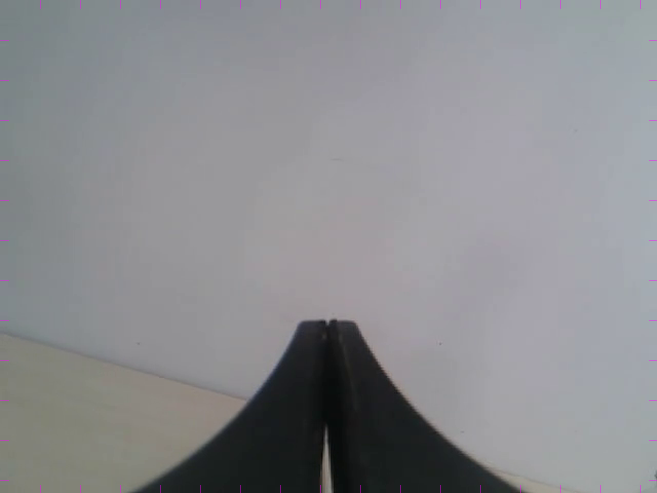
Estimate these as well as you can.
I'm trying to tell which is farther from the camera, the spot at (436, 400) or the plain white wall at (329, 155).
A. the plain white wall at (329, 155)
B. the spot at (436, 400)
B
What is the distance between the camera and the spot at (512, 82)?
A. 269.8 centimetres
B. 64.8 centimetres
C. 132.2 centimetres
B
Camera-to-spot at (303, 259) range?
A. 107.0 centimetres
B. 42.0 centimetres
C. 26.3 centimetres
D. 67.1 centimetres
D
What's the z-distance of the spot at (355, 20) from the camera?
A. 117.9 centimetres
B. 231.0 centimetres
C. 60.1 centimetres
C
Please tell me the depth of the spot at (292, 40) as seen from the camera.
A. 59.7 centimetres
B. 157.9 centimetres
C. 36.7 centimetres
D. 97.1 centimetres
A
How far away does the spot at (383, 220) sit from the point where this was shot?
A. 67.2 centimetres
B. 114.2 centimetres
A
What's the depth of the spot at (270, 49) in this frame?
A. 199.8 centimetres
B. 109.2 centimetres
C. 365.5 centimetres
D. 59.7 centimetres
D
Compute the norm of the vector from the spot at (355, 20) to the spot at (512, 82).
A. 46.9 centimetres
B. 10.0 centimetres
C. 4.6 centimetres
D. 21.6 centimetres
D
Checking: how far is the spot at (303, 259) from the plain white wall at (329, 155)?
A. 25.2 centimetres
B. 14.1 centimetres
B
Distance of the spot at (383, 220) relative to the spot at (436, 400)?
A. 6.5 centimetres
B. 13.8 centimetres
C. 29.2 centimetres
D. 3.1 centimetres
C
